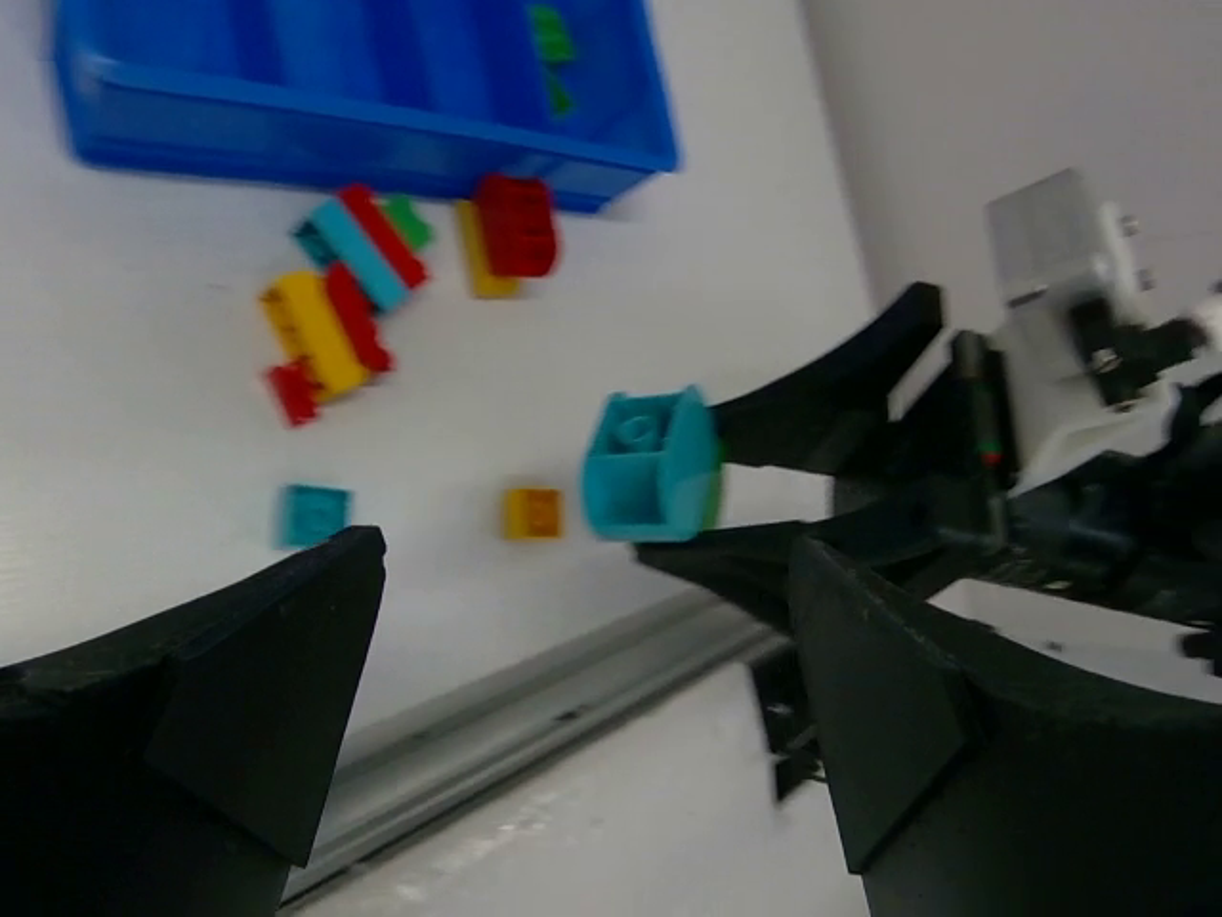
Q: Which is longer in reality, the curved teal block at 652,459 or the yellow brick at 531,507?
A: curved teal block
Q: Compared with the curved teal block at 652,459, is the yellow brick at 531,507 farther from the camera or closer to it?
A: farther
